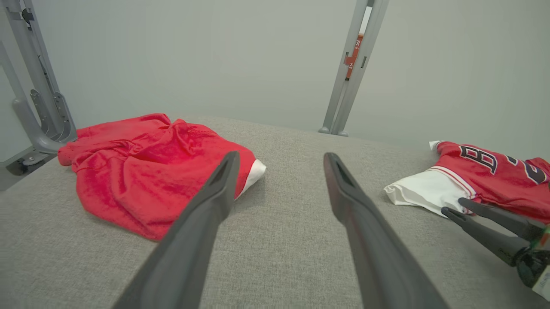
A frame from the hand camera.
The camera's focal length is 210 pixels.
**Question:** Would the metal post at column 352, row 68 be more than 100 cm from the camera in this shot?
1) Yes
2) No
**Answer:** 2

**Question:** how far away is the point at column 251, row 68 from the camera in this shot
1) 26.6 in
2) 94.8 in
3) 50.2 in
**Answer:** 1

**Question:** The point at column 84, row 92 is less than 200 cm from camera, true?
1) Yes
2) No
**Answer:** 1

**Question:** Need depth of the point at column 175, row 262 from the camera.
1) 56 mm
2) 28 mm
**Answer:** 1

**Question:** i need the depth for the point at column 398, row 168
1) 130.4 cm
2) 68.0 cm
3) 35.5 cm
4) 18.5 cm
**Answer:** 3

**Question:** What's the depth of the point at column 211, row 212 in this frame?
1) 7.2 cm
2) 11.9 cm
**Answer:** 1

